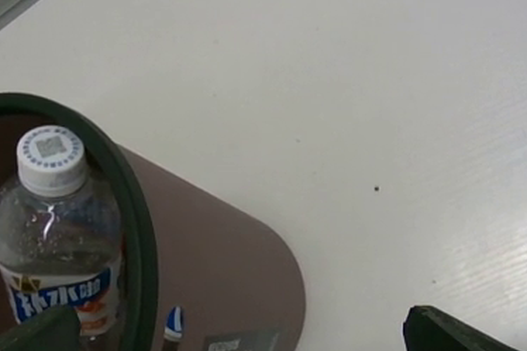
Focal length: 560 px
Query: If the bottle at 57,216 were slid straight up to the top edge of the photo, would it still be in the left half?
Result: yes
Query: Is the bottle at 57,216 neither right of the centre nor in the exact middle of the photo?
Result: yes
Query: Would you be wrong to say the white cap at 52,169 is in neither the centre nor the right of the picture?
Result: no
